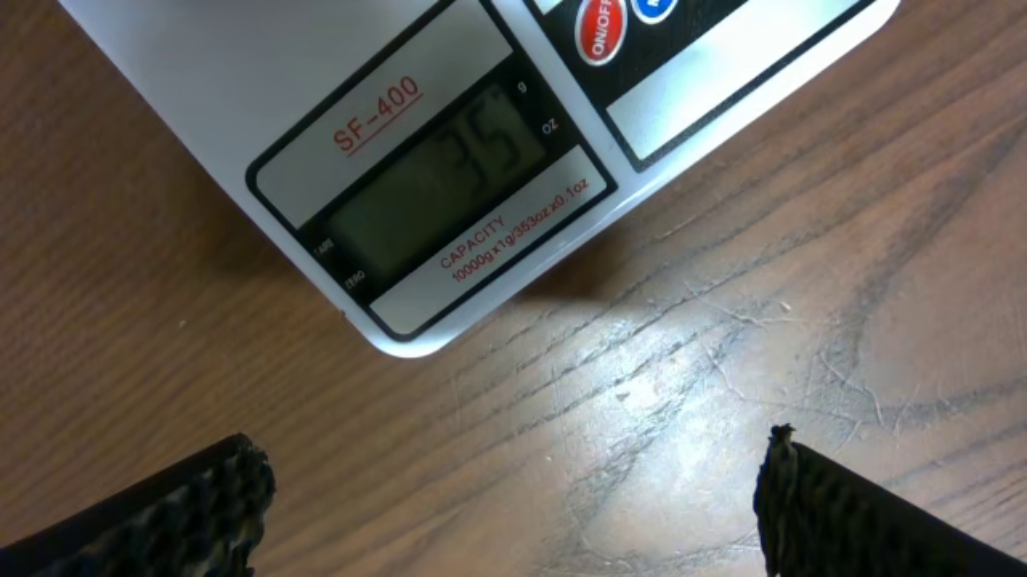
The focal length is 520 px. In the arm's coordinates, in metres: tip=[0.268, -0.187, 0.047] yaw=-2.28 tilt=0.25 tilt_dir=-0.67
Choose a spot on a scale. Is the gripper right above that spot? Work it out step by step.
Scale: at (429, 135)
Going straight down, the gripper lands at: (516, 363)
Gap right in the image: about -0.019 m
Gap up in the image: about 0.062 m
Image right, in the arm's axes = (cos(yaw), sin(yaw)) = (cos(-2.28), sin(-2.28)) = (-0.651, -0.759)
Image up, in the arm's axes = (-sin(yaw), cos(yaw)) = (0.759, -0.651)
Move = gap right * image right + gap up * image up = -0.019 * (-0.651, -0.759) + 0.062 * (0.759, -0.651) = (0.059, -0.026) m
New position = tip + move = (0.268, -0.187) + (0.059, -0.026) = (0.327, -0.213) m
Distance to move = sqrt(0.059^2 + (-0.026)^2) = 0.064 m
Lined up (within 0.02 m)? 0.064 >= 0.02, so no
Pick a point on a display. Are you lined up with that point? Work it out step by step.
Display: at (446, 178)
Going straight down, the gripper lands at: (516, 363)
Gap right in the image: about -0.016 m
Gap up in the image: about 0.052 m
Image right, in the arm's axes = (cos(yaw), sin(yaw)) = (cos(-2.28), sin(-2.28)) = (-0.651, -0.759)
Image up, in the arm's axes = (-sin(yaw), cos(yaw)) = (0.759, -0.651)
Move = gap right * image right + gap up * image up = -0.016 * (-0.651, -0.759) + 0.052 * (0.759, -0.651) = (0.050, -0.022) m
New position = tip + move = (0.268, -0.187) + (0.050, -0.022) = (0.318, -0.209) m
Distance to move = sqrt(0.050^2 + (-0.022)^2) = 0.055 m
Lined up (within 0.02 m)? 0.055 >= 0.02, so no
